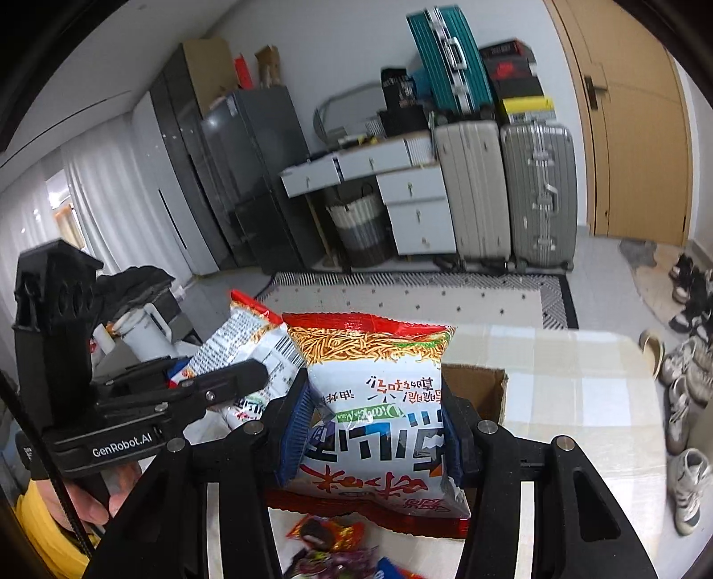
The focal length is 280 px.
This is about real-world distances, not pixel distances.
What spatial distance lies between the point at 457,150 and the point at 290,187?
1.015 meters

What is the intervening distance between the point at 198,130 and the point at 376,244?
180.6cm

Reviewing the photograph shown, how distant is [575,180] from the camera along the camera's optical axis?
2.830ft

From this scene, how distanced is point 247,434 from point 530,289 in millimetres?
1336

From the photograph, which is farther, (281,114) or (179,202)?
(179,202)

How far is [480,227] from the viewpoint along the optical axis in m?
1.252

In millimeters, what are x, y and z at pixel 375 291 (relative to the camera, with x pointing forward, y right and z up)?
(1492, 40, 95)

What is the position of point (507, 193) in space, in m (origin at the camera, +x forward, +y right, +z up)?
(1.098, 0.662, 0.546)

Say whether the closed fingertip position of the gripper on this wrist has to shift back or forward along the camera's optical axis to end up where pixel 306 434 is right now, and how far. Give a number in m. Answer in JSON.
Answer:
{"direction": "back", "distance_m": 0.040}

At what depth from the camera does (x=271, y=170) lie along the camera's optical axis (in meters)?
1.575

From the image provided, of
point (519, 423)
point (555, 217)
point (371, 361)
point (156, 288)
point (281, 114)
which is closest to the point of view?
point (371, 361)

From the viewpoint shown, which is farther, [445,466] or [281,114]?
[281,114]

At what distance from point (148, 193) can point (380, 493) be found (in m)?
3.708

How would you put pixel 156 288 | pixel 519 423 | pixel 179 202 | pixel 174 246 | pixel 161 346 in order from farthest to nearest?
pixel 174 246 → pixel 179 202 → pixel 156 288 → pixel 161 346 → pixel 519 423

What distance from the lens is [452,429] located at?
0.252ft

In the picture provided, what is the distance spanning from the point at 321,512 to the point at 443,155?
1.350 metres

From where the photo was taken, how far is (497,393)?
23.5 centimetres

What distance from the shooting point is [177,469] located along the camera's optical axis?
0.169ft

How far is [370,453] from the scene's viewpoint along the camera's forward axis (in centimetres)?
8.0

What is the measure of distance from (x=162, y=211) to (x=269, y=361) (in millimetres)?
3564

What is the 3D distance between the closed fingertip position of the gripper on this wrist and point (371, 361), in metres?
0.035

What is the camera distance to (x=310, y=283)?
5.981 ft

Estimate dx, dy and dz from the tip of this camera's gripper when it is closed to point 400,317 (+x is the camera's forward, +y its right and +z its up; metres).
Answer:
(1.116, 0.148, -0.002)

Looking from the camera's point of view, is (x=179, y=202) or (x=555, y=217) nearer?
(x=555, y=217)

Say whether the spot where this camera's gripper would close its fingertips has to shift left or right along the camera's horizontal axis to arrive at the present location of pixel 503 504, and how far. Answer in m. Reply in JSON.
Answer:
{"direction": "right", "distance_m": 0.030}

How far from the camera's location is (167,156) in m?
1.922

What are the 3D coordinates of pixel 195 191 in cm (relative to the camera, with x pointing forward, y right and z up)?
(206.3, -165.0, 112.1)
